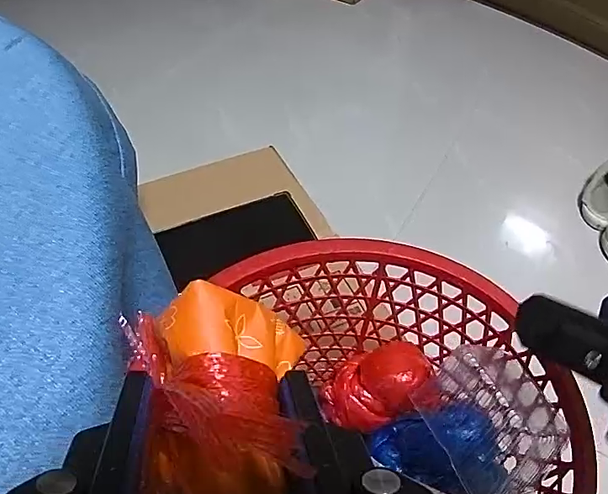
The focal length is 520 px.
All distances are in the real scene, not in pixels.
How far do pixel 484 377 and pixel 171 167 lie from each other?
3.248 ft

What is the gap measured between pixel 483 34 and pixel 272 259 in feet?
5.857

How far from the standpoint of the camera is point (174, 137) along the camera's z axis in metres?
1.221

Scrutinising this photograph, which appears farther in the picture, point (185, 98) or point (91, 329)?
point (185, 98)

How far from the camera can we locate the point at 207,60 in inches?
57.24

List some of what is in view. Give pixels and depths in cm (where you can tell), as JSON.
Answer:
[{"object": "red mesh basket", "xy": [388, 270]}, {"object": "red plastic wad", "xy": [380, 380], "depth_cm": 29.1}]

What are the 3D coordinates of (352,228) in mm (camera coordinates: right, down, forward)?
(101, -39, 1069)

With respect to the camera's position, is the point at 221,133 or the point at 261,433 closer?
the point at 261,433

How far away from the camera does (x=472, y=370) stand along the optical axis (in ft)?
0.963

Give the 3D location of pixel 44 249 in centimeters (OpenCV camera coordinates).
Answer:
(-11.8, 0.1, 21.4)

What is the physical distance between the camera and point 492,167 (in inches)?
48.77

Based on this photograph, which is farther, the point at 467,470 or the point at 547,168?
the point at 547,168

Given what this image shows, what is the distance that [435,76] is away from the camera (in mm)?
1489

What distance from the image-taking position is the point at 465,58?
158.1 cm

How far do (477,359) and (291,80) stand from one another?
1243 millimetres

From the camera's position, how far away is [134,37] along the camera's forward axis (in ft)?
5.072

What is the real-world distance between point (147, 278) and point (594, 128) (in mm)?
1571

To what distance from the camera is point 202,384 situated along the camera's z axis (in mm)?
110
